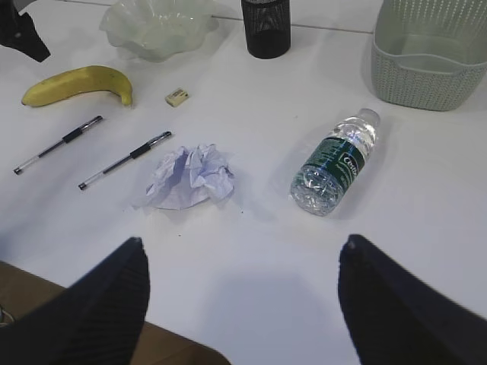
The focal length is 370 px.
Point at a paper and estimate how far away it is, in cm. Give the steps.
Position in the image: (175, 178)
Edge pixels: (175, 151), (187, 207)
Apparent size = √((187 - 175)² + (207 - 151)²) = 57 px
Real size ≈ 7.5 cm
Depth = focal length × real size / apparent size = 370 × 7.5 / 57 = 48.7 cm
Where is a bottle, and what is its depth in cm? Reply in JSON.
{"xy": [329, 172], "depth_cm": 42.5}
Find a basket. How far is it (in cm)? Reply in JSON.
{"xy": [430, 42], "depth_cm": 62.9}
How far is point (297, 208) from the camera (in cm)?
46.8
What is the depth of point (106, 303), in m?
0.09
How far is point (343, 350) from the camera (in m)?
0.37
